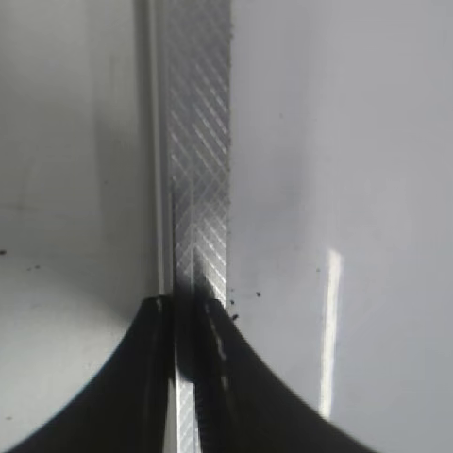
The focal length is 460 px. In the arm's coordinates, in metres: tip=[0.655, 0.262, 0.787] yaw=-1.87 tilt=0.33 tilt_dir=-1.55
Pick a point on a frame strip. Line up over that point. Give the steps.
Frame strip: at (198, 142)
Where the gripper would land: (170, 338)
Gap right in the image ~ 0.003 m
Gap up in the image ~ 0.053 m
Image right, in the arm's axes = (cos(yaw), sin(yaw)) = (cos(-1.87), sin(-1.87)) = (-0.295, -0.956)
Image up, in the arm's axes = (-sin(yaw), cos(yaw)) = (0.956, -0.295)
Move = gap right * image right + gap up * image up = 0.003 * (-0.295, -0.956) + 0.053 * (0.956, -0.295) = (0.050, -0.019) m
Goal = tip + move = (0.655, 0.262) + (0.050, -0.019) = (0.705, 0.243) m
Distance to move = sqrt(0.050**2 + (-0.019)**2) = 0.053 m
Lined up before moving (within 0.02 m)? 0.053 >= 0.02, so no
